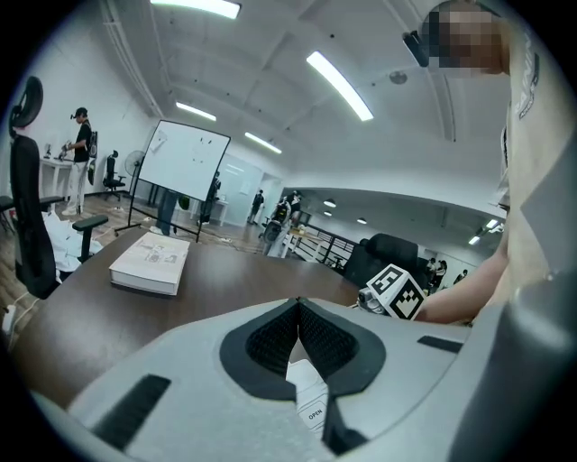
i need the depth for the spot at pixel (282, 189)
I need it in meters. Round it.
Estimated at 5.4 m.
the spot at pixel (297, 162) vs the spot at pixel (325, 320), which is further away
the spot at pixel (297, 162)
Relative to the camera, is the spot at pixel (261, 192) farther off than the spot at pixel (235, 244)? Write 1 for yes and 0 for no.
1
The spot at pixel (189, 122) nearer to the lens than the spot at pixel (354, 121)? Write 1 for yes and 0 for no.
0
